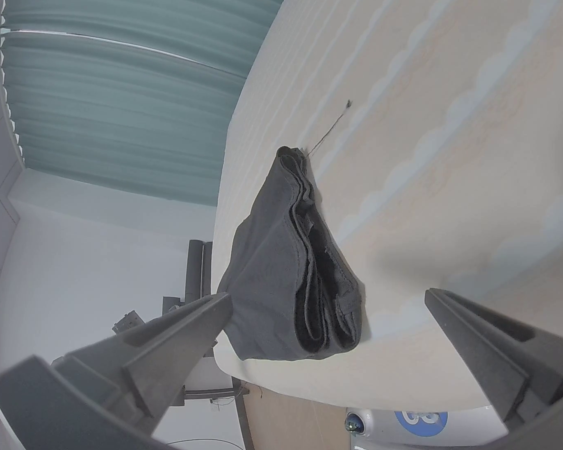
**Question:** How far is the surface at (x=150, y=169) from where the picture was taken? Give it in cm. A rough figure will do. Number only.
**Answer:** 205

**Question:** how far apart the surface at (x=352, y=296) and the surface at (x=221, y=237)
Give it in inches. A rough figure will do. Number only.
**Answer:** 27

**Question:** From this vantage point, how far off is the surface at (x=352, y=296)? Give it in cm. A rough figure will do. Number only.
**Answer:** 14

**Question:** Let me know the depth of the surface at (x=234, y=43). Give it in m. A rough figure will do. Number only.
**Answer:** 1.15

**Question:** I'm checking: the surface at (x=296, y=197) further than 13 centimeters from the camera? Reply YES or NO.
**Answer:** YES

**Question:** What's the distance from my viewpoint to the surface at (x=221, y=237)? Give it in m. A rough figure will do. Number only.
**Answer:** 0.78

